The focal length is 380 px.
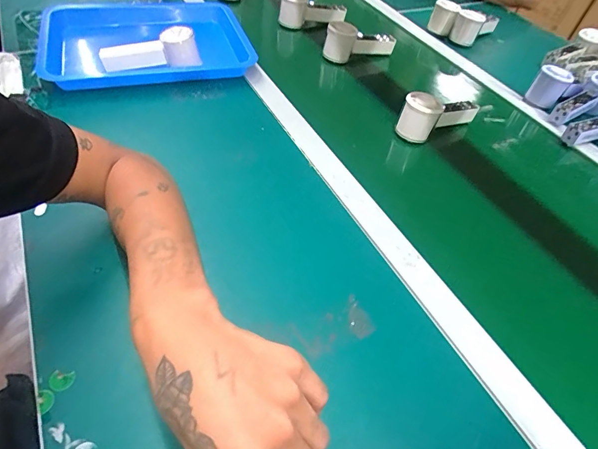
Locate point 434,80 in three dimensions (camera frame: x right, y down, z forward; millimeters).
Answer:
(352, -373, 992)

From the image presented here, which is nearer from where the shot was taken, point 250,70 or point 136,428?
point 136,428

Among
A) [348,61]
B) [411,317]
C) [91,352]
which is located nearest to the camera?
[91,352]

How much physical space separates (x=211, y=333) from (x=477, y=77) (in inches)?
33.42

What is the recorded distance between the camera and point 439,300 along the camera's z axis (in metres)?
0.413

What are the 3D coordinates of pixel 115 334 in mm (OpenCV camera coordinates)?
(-167, 100, 348)

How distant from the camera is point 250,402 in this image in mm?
215

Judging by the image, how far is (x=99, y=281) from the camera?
15.10 inches

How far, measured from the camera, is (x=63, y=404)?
30.5cm

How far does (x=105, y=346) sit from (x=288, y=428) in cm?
20.9

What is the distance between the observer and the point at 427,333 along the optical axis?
0.375 meters

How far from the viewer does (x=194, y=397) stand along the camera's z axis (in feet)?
0.700

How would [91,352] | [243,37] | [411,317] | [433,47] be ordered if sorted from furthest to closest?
[433,47]
[243,37]
[411,317]
[91,352]

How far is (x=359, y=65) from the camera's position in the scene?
2.580ft

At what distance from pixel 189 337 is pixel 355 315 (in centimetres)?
20.0

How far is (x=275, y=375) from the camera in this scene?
231 millimetres

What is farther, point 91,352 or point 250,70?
point 250,70

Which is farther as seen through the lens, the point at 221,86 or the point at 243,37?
the point at 243,37

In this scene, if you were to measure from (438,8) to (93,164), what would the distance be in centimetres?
94.8

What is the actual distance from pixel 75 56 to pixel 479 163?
72.3cm

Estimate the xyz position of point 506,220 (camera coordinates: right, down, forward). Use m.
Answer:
(0.303, -0.006, 0.556)

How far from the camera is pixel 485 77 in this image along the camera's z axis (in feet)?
2.688
